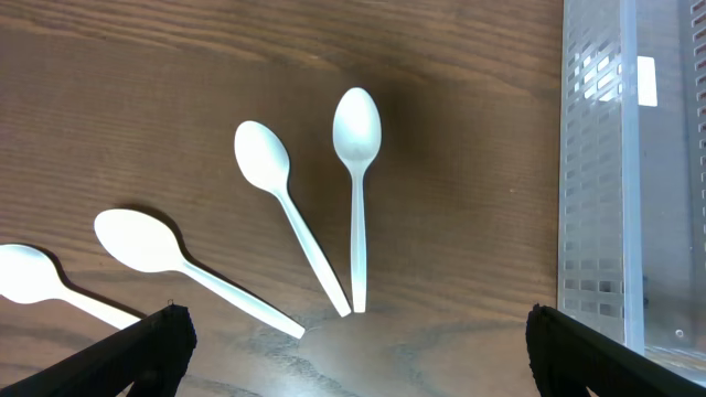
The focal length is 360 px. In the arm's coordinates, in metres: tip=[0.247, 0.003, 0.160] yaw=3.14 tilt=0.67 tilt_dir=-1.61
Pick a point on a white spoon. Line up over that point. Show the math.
White spoon: at (356, 119)
Spot straight below the gripper: (346, 294)
Offset right in the picture ≈ 0.006 m
Offset up in the picture ≈ 0.131 m
Picture right, in the arm's axes = (cos(yaw), sin(yaw)) = (cos(3.14), sin(3.14)) = (-1.000, 0.002)
Picture up, in the arm's axes = (-sin(yaw), cos(yaw)) = (-0.002, -1.000)
Move = offset right · picture right + offset up · picture up = 0.006 · (-1.000, 0.002) + 0.131 · (-0.002, -1.000) = (-0.006, -0.131) m
New position = tip + move = (0.247, 0.003) + (-0.006, -0.131) = (0.241, -0.128) m
Length of the move = √((-0.006)² + (-0.131)²) = 0.131 m
Lined up to begin with (within 0.02 m)? 0.131 ≥ 0.02, so no
